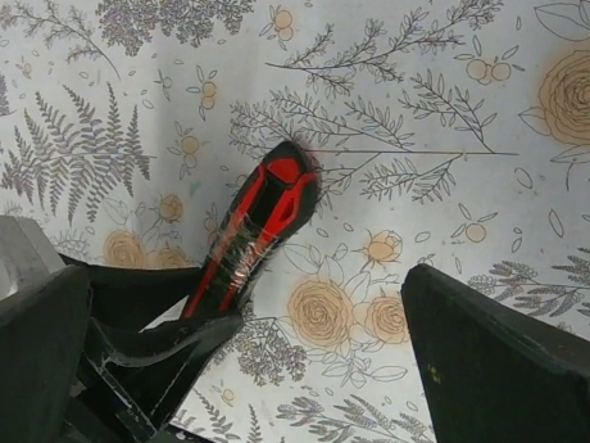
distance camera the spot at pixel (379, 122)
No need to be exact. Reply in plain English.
Somewhere near 287mm.
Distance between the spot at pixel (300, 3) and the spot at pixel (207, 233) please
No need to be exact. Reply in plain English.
Roughly 146mm.
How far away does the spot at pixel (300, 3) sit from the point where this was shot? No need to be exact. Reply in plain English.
293mm or so.
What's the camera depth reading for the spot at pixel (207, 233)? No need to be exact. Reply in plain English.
The camera is 346mm from the spot at pixel (207, 233).
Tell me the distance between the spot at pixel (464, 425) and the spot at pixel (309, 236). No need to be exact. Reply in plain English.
Around 206mm.
